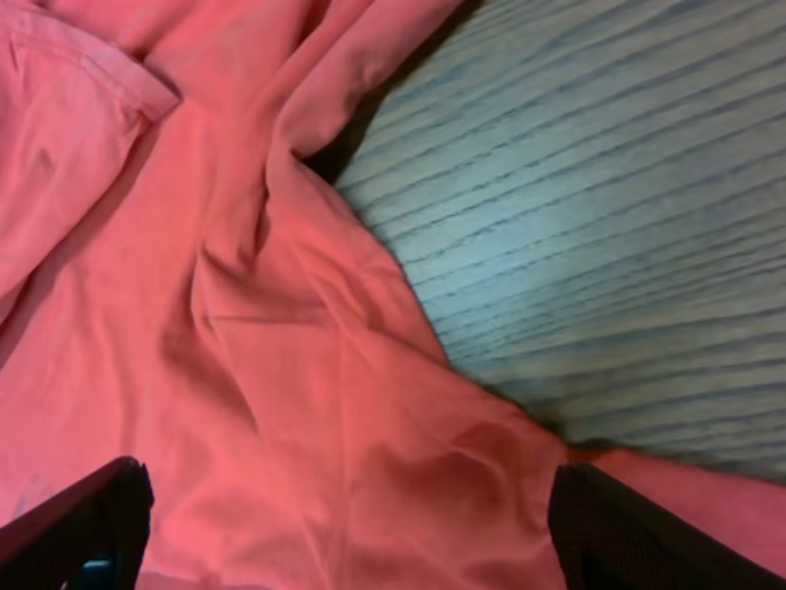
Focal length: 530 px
Q1. Would it be wrong to say the part of the cloth at (151, 308) is in the left half of the picture?
A1. no

Q2. If only the left half of the picture were kept, would the part of the cloth at (151, 308) be cropped out?
A2. no

